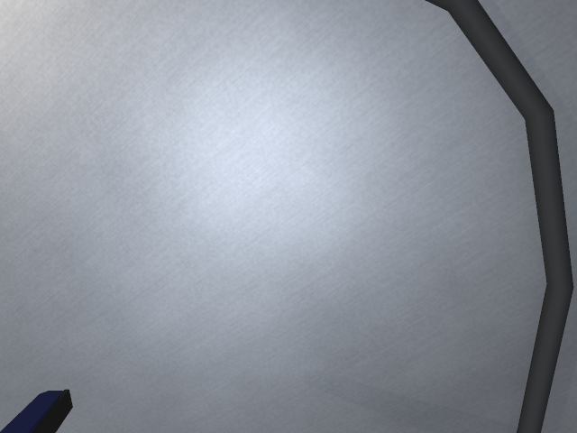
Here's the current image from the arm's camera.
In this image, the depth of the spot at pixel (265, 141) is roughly 8.7cm.
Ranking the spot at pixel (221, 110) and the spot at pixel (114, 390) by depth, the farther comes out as the spot at pixel (114, 390).
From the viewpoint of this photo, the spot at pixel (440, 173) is 8.5cm away.
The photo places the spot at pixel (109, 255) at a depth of 10.0cm.
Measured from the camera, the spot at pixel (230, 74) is 8.3cm away.
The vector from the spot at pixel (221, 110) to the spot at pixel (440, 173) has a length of 4.8cm.
